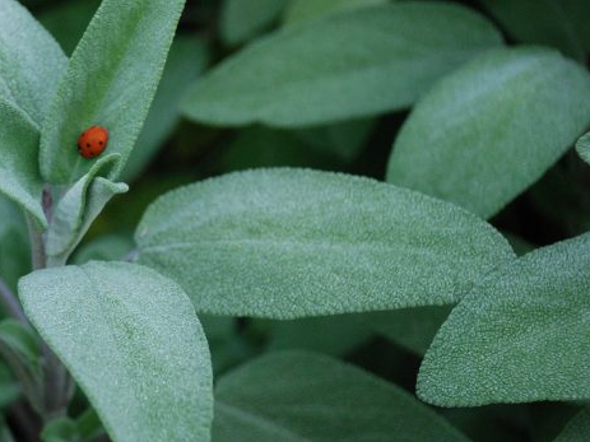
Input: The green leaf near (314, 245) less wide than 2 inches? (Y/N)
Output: Y
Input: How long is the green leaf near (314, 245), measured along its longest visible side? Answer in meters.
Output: 0.065 meters
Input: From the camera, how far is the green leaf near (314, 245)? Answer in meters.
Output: 0.280 meters
